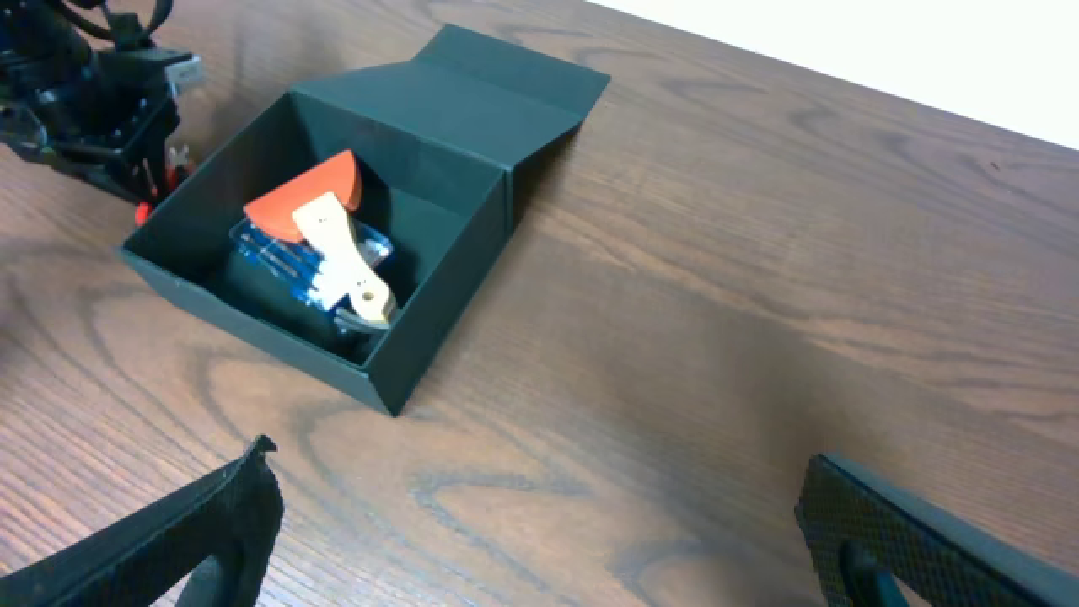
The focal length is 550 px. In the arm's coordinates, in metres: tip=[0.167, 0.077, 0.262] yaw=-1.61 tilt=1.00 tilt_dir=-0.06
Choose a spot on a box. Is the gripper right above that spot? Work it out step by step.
Box: at (444, 117)
Going straight down, the gripper lands: below the picture
Gap right in the picture ≈ -0.073 m
Gap up in the picture ≈ 0.355 m
Picture right, in the arm's axes = (cos(yaw), sin(yaw)) = (cos(-1.61), sin(-1.61)) = (-0.039, -0.999)
Picture up, in the arm's axes = (-sin(yaw), cos(yaw)) = (0.999, -0.039)
Move = gap right × picture right + gap up × picture up = -0.073 × (-0.039, -0.999) + 0.355 × (0.999, -0.039) = (0.357, 0.059) m
Goal = tip + move = (0.167, 0.077) + (0.357, 0.059) = (0.524, 0.136) m
Length of the move = √(0.357² + 0.059²) = 0.362 m
Lined up (within 0.02 m)? 0.362 ≥ 0.02, so no
